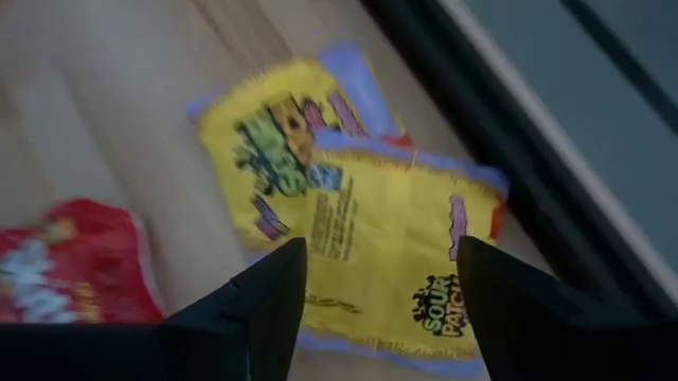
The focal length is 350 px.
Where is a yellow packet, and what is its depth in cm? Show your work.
Position in the image: (396, 200)
Opposite edges: (378, 350), (413, 151)
Apparent size = √((413 − 378)² + (350 − 151)²) = 202 px
True size ≈ 7.3 cm
Depth = focal length × true size ÷ apparent size = 350 × 7.3 ÷ 202 = 12.6 cm
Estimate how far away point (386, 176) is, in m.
0.127
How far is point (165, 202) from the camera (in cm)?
13.8
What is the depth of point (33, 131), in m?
0.143
